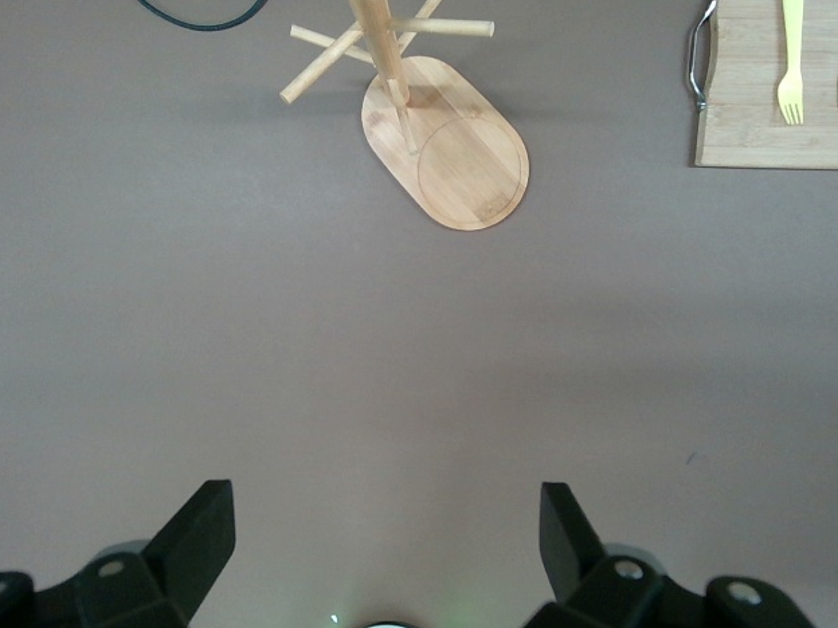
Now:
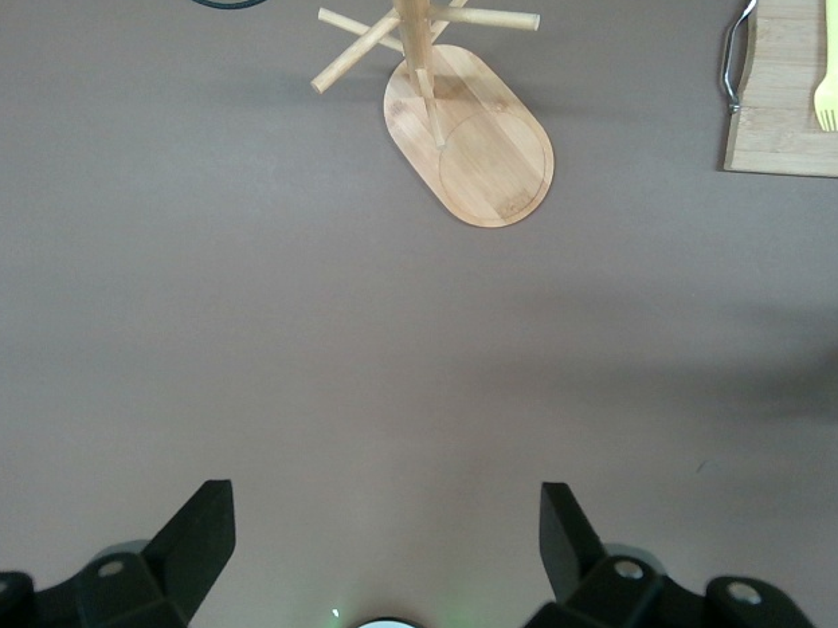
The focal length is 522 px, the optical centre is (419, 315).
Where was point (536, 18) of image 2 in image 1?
[490, 24]
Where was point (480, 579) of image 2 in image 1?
[476, 579]
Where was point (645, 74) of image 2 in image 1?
[613, 76]
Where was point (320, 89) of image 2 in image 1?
[288, 99]
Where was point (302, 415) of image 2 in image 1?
[294, 421]
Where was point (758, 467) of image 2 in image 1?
[746, 457]
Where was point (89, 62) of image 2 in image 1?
[78, 86]
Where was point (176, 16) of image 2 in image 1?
[160, 40]
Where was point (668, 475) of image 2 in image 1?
[657, 469]
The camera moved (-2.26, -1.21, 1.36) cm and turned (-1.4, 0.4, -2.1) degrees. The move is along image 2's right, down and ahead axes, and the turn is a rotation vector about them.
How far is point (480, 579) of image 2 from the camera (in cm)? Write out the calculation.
In image 1: (476, 579)
Lens distortion: small
Corrected for the turn = (476, 579) rotated by (1.4, -0.4, 2.1) degrees = (462, 565)
Shift in x = 462 − 480 = -18 px
Pixels from centre = 462 − 419 = 43 px
Depth = (focal length × move right − pixels from centre × move ahead) ÷ shift = (522 × (-2.26) − 43 × 1.36) ÷ (-18) = (-1179.72 − 58.48) ÷ (-18) = -1238.2 ÷ (-18) = 68.8 cm
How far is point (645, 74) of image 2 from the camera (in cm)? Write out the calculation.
In image 1: (613, 76)
Lens distortion: small
Corrected for the turn = (613, 76) rotated by (1.4, -0.4, 2.1) degrees = (620, 68)
Shift in x = 620 − 645 = -25 px
Pixels from centre = 620 − 419 = 201 px
Depth = (focal length × move right − pixels from centre × move ahead) ÷ shift = (522 × (-2.26) − 201 × 1.36) ÷ (-25) = (-1179.72 − 273.36) ÷ (-25) = -1453.08 ÷ (-25) = 58.1 cm
